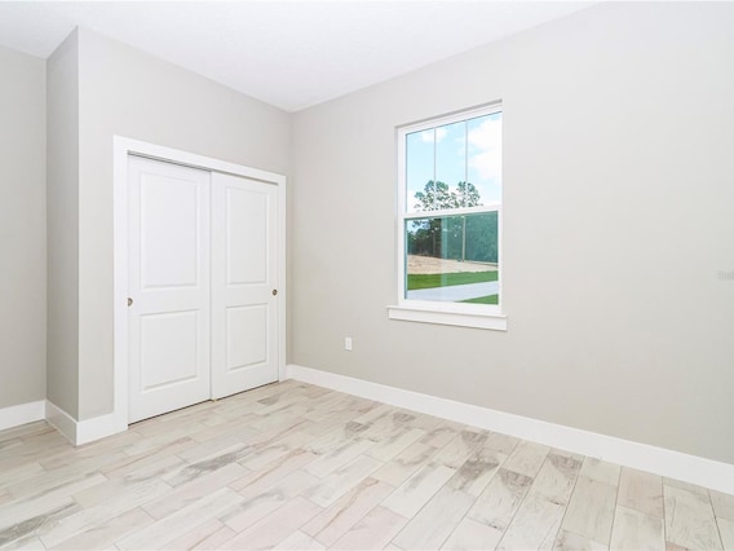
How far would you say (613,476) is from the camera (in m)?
2.30

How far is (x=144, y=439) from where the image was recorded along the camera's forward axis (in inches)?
104

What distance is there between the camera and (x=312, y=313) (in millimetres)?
4029

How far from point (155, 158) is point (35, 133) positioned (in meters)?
0.94

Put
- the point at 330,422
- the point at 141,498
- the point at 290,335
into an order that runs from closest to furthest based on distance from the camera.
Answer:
1. the point at 141,498
2. the point at 330,422
3. the point at 290,335

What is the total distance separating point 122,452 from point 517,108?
3556 mm

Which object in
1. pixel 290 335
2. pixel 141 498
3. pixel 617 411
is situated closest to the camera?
pixel 141 498

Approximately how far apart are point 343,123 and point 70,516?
3481 mm

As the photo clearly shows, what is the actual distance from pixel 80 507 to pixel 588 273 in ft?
10.3

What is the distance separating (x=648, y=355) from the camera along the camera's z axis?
2385 mm

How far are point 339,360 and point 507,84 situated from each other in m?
2.73

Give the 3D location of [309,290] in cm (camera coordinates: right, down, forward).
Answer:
(-61, 16, 406)

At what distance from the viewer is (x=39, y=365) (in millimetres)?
2977

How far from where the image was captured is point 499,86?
9.43ft

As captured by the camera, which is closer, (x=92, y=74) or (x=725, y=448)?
(x=725, y=448)

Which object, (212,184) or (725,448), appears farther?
(212,184)

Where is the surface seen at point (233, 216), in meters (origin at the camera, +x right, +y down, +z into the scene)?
(-1.26, -0.55, 3.60)

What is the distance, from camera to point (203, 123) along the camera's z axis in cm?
331

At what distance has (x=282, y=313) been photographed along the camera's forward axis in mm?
4093

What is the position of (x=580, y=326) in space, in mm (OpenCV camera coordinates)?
(1387, 332, 2590)

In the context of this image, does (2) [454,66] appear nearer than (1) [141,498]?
No

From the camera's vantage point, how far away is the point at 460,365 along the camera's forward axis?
10.1ft

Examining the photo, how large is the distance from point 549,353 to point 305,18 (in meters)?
2.80
